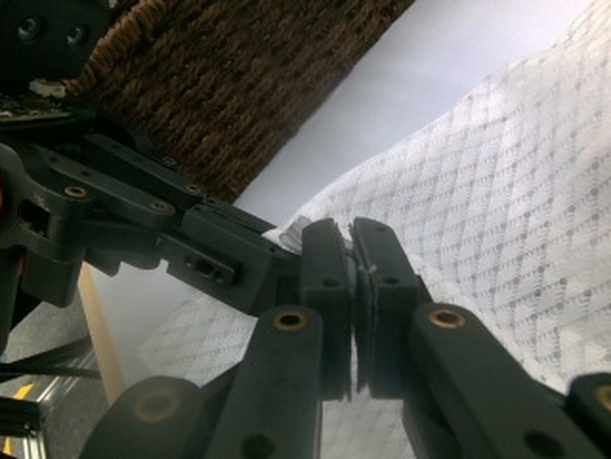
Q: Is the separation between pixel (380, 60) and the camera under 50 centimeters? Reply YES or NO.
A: YES
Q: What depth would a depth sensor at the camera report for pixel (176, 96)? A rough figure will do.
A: ~23 centimeters
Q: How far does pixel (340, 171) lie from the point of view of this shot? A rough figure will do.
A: ~24 centimeters
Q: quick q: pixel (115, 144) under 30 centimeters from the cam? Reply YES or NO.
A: YES
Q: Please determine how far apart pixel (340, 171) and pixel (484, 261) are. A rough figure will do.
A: ~10 centimeters
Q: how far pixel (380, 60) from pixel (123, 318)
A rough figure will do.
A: ~25 centimeters
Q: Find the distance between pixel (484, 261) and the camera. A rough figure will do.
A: ~17 centimeters
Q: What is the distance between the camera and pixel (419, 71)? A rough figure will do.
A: ~25 centimeters
